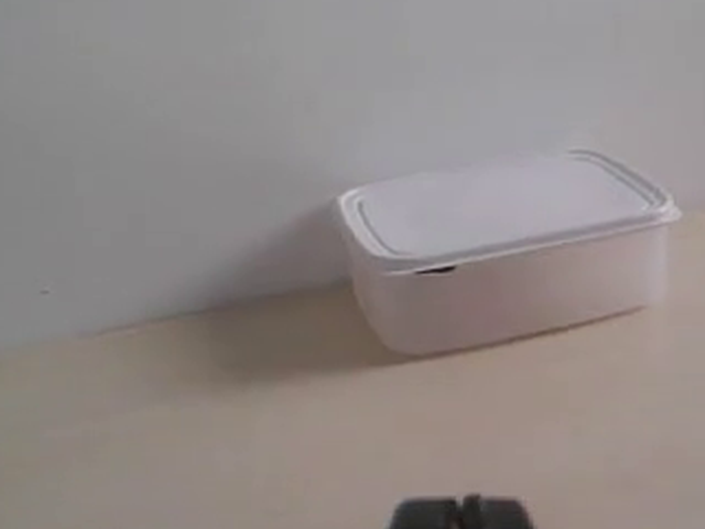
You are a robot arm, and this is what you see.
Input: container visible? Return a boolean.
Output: True
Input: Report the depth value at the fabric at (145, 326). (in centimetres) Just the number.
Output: Not visible.
